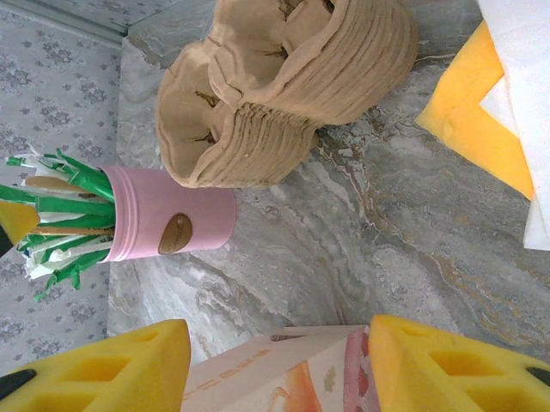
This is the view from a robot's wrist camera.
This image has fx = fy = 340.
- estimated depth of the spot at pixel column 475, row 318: 26.0 centimetres
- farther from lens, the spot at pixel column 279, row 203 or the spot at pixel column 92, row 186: the spot at pixel column 279, row 203
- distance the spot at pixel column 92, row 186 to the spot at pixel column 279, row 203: 19.3 centimetres
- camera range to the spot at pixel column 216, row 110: 31.5 centimetres
